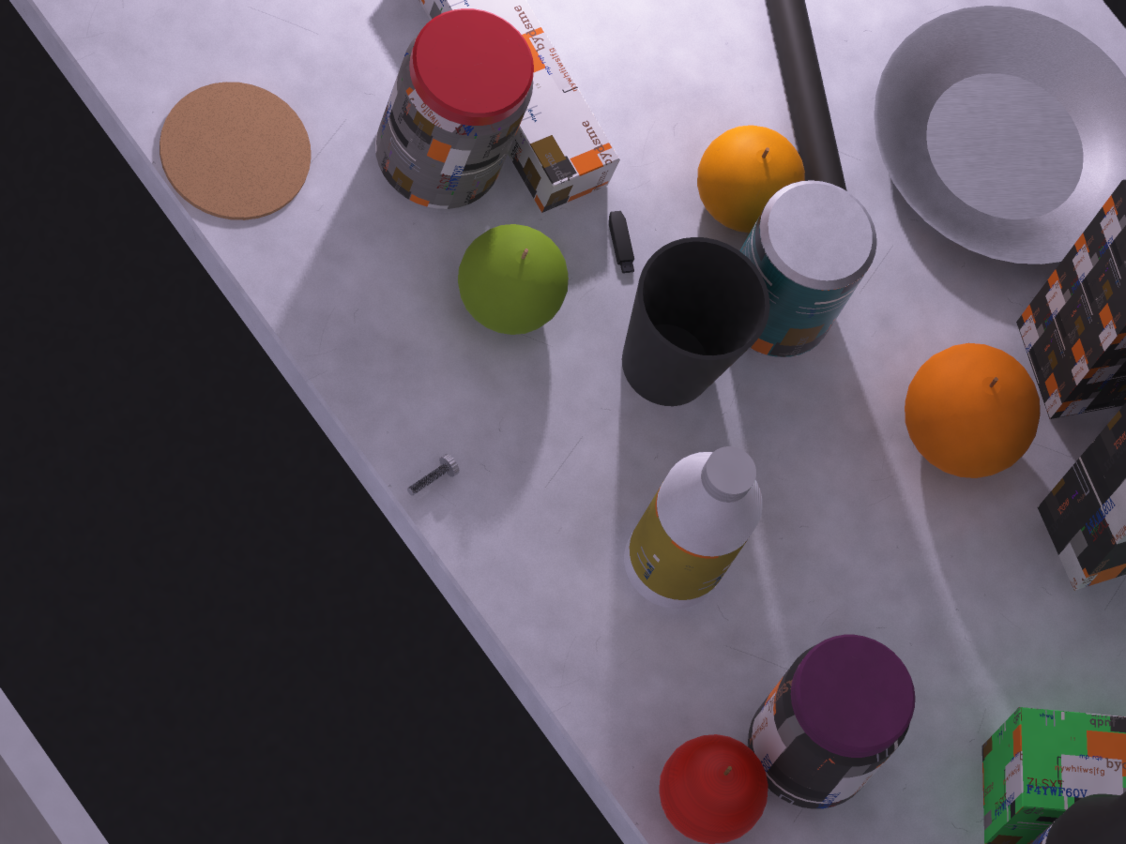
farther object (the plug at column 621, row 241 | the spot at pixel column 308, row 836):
The spot at pixel column 308, row 836
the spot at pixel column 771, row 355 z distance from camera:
2.5 m
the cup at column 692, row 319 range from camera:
2.5 m
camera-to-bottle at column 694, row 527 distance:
2.3 m
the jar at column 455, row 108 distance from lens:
2.4 m
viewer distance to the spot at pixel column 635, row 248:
2.5 m
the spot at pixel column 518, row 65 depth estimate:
2.4 m
